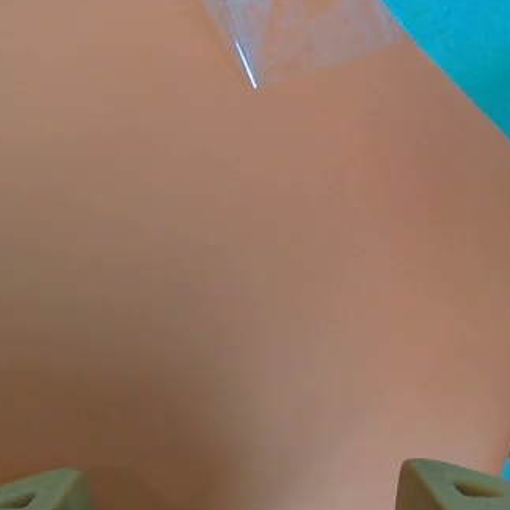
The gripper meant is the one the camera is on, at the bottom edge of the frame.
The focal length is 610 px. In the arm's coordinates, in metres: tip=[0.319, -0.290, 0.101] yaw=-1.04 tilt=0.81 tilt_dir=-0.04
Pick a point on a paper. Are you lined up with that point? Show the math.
Paper: pixel (132, 239)
Where the gripper would land if it went straight down: (203, 478)
Gap right in the picture ≈ -0.015 m
Gap up in the picture ≈ 0.039 m
Picture right, in the arm's axes = (cos(yaw), sin(yaw)) = (cos(-1.04), sin(-1.04)) = (0.506, -0.862)
Picture up, in the arm's axes = (-sin(yaw), cos(yaw)) = (0.862, 0.506)
Move = gap right · picture right + gap up · picture up = -0.015 · (0.506, -0.862) + 0.039 · (0.862, 0.506) = (0.026, 0.033) m
New position = tip + move = (0.319, -0.290) + (0.026, 0.033) = (0.345, -0.257) m
Distance to move = √(0.026² + 0.033²) = 0.042 m
Lined up (within 0.02 m)? 0.042 ≥ 0.02, so no
